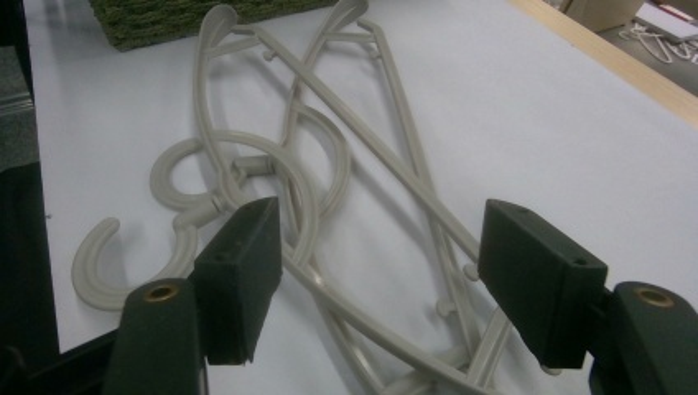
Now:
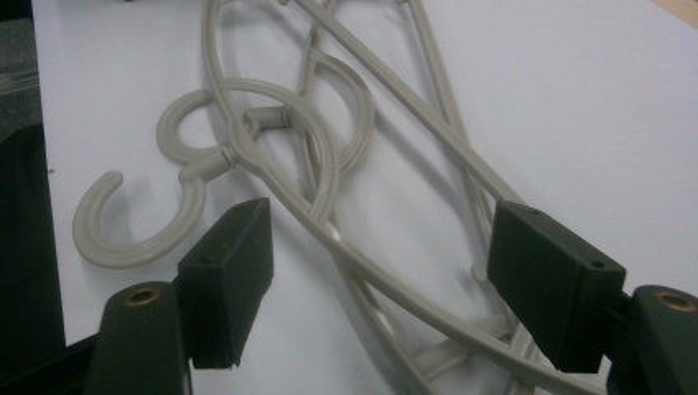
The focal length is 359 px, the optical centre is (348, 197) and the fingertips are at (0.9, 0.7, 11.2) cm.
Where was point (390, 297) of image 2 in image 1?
[365, 333]
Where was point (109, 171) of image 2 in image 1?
[106, 218]
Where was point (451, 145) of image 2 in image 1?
[419, 196]
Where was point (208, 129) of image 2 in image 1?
[198, 176]
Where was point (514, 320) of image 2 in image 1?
[472, 348]
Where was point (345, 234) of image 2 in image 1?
[324, 276]
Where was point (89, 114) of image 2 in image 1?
[86, 161]
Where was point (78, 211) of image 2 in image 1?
[76, 256]
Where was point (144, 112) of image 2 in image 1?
[138, 160]
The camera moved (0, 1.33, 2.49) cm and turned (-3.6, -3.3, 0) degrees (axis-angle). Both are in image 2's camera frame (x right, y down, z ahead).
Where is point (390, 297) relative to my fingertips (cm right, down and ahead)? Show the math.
In image 1: (365, 333)
Lens distortion: small, but there's too little parallax to triangulate reliably
Estimated depth: about 16.6 cm
Right of the camera = (x - centre x) * depth / focal length = (390 - 348) * 16.6 / 359 = 1.9 cm
Down from the camera = (y - centre y) * depth / focal length = (297 - 197) * 16.6 / 359 = 4.6 cm
From the fingertips = (right, down, depth) - fingertips = (1.9, 4.6, 16.6) - (0.9, 0.7, 11.2) = (1.0, 3.9, 5.4) cm
Between the fingers? no
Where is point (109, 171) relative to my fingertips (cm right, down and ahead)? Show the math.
In image 1: (106, 218)
Lens distortion: small
With the camera's turn undone = (106, 218) rotated by (3.6, 3.3, 0) degrees = (135, 195)
Shift in x = 135 - 109 = 26 px
Pixels from centre = 135 - 348 = -213 px
Depth = (focal length * move right - pixels from centre * move ahead) / shift = (359 * 0 - (-213) * 2.49) / 26 = (0 - (-530.37)) / 26 = 530.37 / 26 = 20.4 cm
Right of the camera = (x - centre x) * depth / focal length = (109 - 348) * 20.4 / 359 = -13.6 cm
Down from the camera = (y - centre y) * depth / focal length = (171 - 197) * 20.4 / 359 = -1.5 cm
From the fingertips = (right, down, depth) - fingertips = (-13.6, -1.5, 20.4) - (0.9, 0.7, 11.2) = (-14.5, -2.2, 9.2) cm
Between the fingers? no
